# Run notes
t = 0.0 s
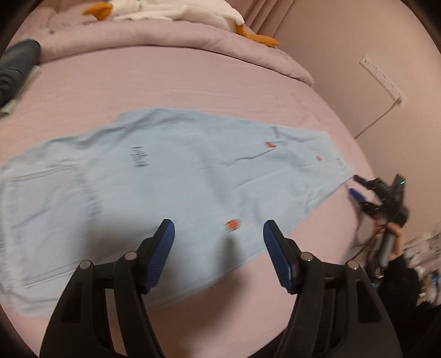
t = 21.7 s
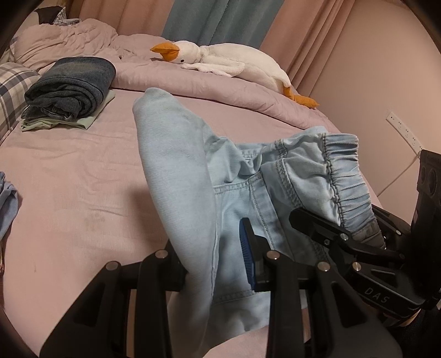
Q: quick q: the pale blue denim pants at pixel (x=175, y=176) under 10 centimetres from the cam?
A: Yes.
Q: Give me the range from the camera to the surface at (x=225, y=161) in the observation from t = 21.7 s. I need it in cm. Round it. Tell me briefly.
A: I'd estimate 15 centimetres.
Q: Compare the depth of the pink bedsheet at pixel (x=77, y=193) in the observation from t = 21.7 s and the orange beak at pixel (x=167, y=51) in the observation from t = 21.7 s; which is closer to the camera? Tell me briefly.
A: Closer: the pink bedsheet
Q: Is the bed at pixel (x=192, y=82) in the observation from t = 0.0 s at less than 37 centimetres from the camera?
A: Yes.
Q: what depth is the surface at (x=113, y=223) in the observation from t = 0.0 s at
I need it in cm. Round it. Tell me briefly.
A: That's 12 centimetres.
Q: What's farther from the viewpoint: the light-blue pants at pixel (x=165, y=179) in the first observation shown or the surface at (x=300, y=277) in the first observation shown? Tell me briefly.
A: I think the light-blue pants at pixel (x=165, y=179) in the first observation shown.
